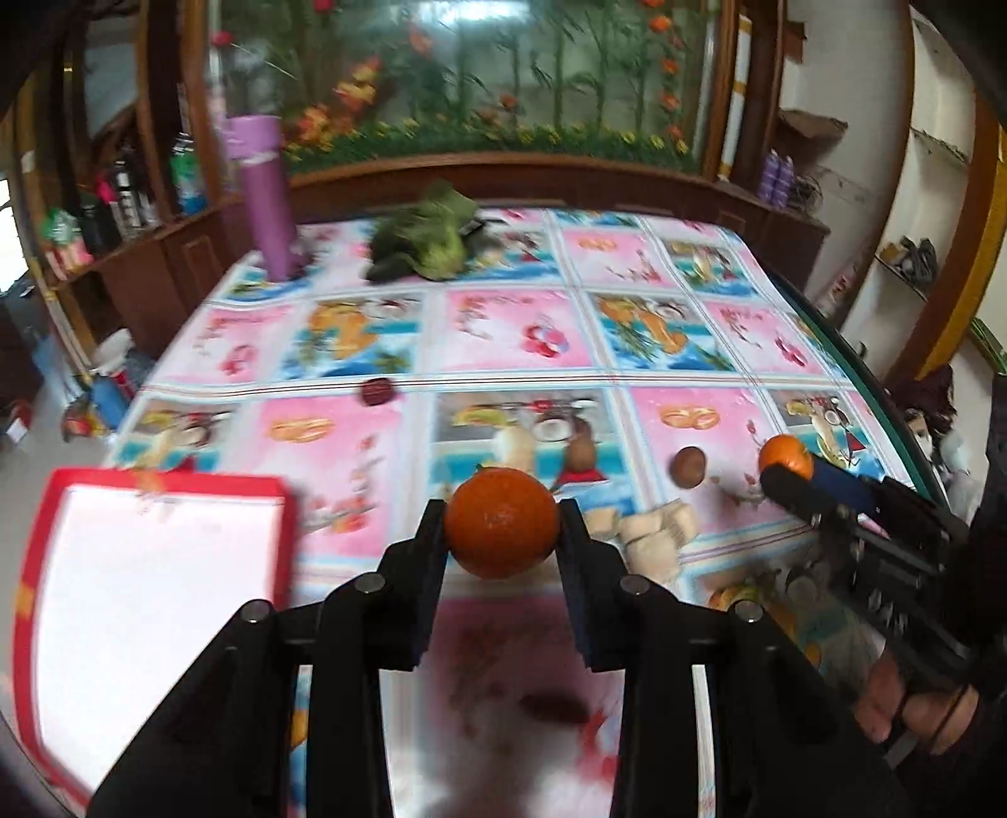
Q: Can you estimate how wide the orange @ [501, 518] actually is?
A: 3.2 centimetres.
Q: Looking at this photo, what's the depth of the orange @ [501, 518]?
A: 9.9 centimetres.
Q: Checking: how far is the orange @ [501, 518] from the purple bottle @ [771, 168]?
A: 160.1 centimetres.
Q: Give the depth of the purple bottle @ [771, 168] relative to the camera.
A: 93.7 centimetres.
